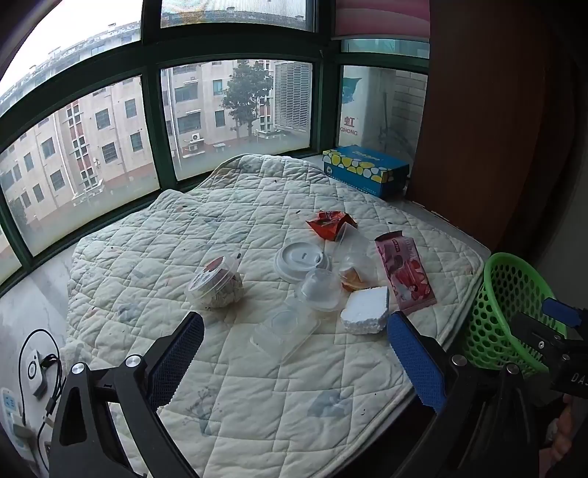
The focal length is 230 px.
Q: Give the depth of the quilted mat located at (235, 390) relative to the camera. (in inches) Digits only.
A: 8.7
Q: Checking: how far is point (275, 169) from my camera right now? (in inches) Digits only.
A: 26.3
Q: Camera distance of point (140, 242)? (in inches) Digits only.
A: 17.0
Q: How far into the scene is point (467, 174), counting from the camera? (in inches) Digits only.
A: 15.6
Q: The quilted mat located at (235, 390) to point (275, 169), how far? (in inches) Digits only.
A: 23.9
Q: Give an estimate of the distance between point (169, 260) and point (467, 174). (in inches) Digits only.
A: 26.8
